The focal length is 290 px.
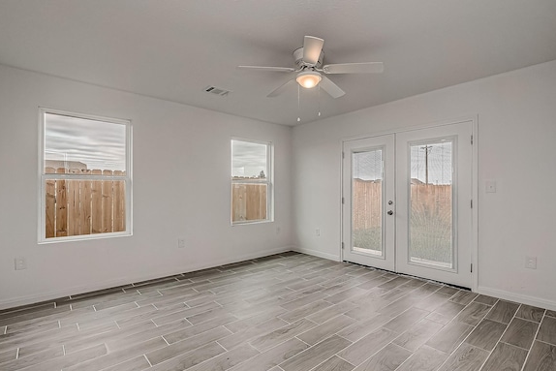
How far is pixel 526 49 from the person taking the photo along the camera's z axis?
2.72m

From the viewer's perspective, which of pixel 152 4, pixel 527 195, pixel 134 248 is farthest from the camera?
pixel 134 248

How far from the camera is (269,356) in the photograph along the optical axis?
2.22 m

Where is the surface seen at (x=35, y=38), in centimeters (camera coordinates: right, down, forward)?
(-216, -131, 269)

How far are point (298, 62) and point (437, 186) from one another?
8.50ft

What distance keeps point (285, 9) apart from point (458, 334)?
3.07 meters

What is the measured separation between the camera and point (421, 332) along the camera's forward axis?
254 centimetres

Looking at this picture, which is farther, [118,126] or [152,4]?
[118,126]

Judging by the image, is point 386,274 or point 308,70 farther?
point 386,274

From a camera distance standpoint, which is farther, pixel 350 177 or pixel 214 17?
pixel 350 177

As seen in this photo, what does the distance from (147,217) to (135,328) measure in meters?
1.81

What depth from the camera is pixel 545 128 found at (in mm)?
3012

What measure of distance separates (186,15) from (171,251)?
326 cm

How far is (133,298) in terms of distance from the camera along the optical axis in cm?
347

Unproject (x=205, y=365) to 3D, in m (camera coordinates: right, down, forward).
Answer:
(-0.53, 1.33, 2.12)

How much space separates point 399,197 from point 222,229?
2934mm

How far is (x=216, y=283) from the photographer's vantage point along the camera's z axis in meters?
3.99

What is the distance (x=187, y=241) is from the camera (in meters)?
4.59

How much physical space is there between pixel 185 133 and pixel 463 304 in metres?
4.38

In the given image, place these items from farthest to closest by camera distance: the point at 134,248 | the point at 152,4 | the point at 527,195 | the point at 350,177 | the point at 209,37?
the point at 350,177 > the point at 134,248 > the point at 527,195 > the point at 209,37 > the point at 152,4

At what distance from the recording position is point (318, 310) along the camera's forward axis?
306 centimetres

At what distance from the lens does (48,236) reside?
11.7 ft

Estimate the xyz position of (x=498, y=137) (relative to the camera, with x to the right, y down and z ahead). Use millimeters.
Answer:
(2617, -573, 3340)
